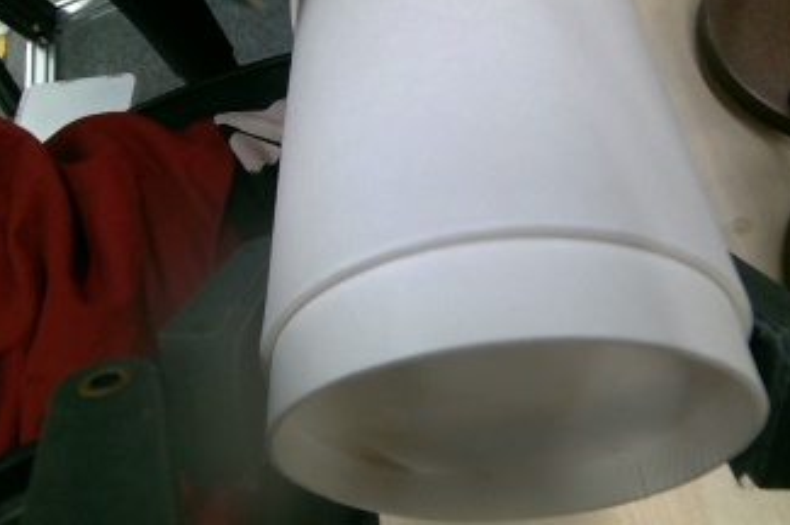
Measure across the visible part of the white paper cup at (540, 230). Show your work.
Real size ~ 5.7 cm
Opposite edges: (273, 230), (720, 230)
Size in pixels = 720 - 273 = 447 px
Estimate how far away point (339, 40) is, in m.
0.07
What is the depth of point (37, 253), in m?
0.26
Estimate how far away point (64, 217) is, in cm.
26.0
